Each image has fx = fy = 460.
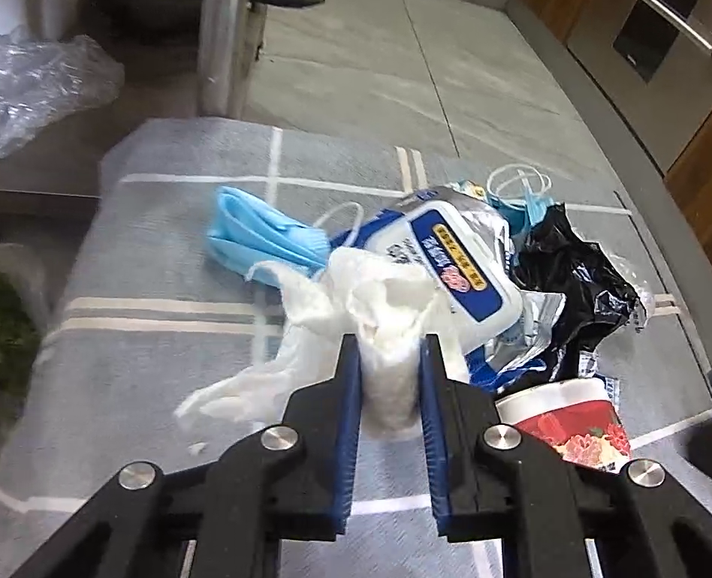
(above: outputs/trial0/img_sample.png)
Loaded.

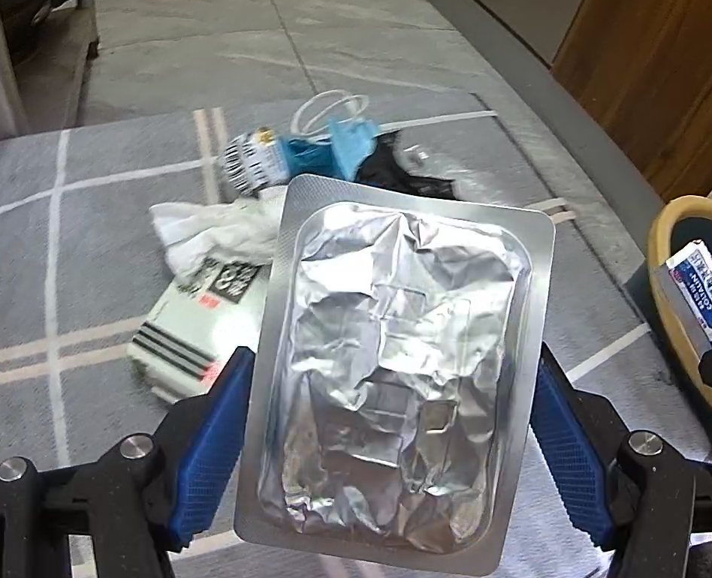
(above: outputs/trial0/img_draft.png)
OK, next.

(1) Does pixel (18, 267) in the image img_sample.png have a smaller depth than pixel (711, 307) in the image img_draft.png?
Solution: no
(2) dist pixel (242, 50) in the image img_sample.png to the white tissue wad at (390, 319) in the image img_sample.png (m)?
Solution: 0.325 metres
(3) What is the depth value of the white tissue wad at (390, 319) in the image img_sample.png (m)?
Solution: 0.127 metres
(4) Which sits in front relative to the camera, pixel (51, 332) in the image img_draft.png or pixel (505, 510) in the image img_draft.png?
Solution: pixel (505, 510) in the image img_draft.png
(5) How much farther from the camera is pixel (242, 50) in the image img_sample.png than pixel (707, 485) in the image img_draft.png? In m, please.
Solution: 0.287 metres
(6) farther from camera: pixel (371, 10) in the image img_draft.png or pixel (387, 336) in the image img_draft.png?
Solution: pixel (371, 10) in the image img_draft.png
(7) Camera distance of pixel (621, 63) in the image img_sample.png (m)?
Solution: 0.895 metres
